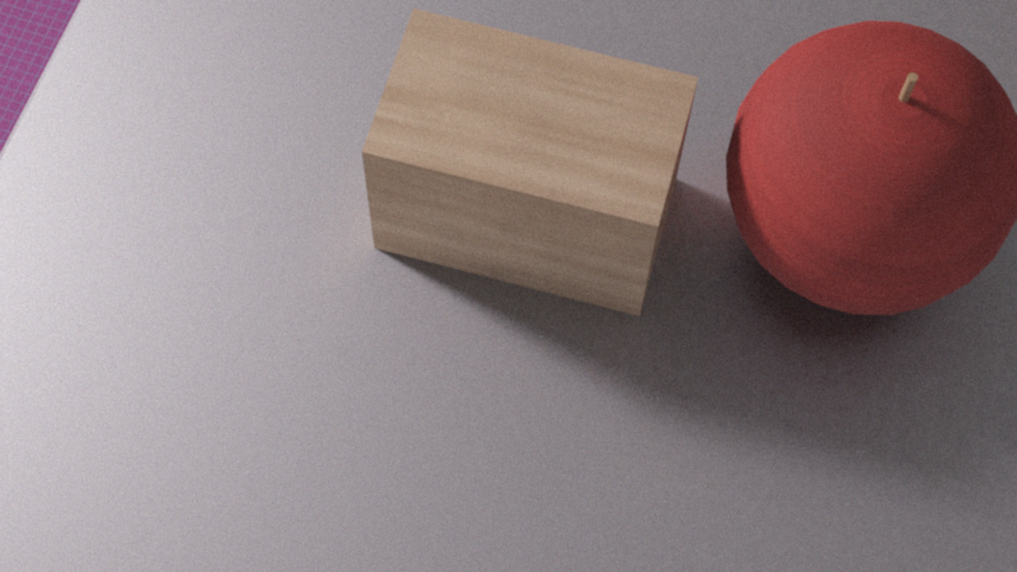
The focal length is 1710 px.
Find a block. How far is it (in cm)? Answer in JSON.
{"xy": [525, 160], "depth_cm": 44.9}
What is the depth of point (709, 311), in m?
0.494
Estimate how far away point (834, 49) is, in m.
0.451
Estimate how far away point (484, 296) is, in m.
0.495
